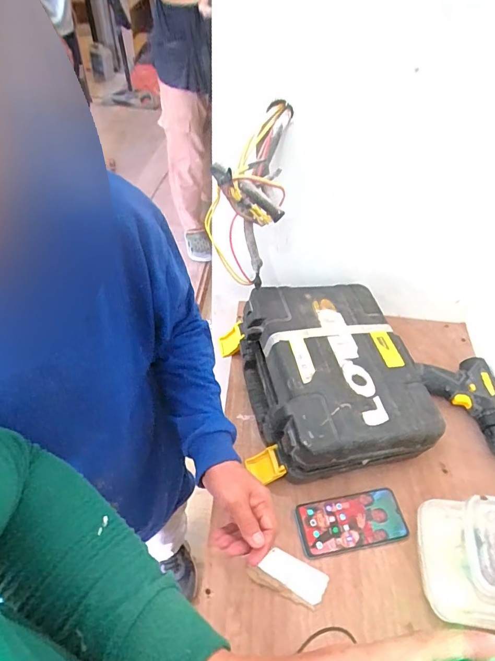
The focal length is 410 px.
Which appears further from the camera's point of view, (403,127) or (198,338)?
(403,127)

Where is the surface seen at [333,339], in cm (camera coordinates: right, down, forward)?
(14.3, 1.5, 68.8)

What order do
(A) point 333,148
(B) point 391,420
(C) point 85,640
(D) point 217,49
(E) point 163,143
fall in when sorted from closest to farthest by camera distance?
(C) point 85,640
(D) point 217,49
(B) point 391,420
(A) point 333,148
(E) point 163,143

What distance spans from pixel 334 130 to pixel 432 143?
206 millimetres

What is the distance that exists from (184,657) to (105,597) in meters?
0.066

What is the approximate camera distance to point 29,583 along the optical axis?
0.291 meters

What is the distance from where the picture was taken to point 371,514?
630 millimetres

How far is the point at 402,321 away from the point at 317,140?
423 mm

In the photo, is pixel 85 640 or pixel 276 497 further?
pixel 276 497

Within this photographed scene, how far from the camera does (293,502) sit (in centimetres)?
64.5

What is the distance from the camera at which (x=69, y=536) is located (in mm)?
304

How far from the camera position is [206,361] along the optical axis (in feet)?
1.895

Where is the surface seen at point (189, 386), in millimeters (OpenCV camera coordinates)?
(-78, 76, 558)

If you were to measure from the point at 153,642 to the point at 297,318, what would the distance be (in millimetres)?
526

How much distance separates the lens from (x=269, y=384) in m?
0.709

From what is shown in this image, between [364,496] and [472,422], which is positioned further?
[472,422]

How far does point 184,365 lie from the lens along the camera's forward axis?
563mm

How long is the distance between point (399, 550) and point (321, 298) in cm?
41.9

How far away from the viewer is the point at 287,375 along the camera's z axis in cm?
63.8

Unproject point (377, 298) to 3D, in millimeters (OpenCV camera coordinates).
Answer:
(260, -63, 826)

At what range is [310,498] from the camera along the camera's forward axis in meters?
0.652

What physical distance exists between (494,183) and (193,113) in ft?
3.207

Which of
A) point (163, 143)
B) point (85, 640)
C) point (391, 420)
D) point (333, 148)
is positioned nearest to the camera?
point (85, 640)
